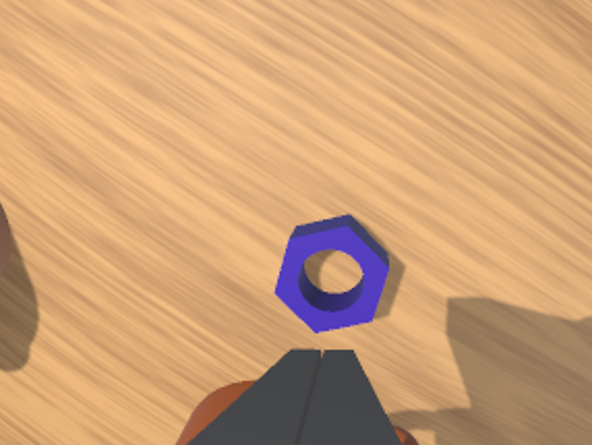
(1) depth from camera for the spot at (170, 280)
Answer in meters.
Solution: 0.243 m
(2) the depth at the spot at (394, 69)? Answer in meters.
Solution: 0.211 m
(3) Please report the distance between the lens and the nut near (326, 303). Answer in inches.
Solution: 8.8 in
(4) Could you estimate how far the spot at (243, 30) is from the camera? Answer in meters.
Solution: 0.215 m
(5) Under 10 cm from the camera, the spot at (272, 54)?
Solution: no
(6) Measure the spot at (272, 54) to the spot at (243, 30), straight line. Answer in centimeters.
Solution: 1.5 cm
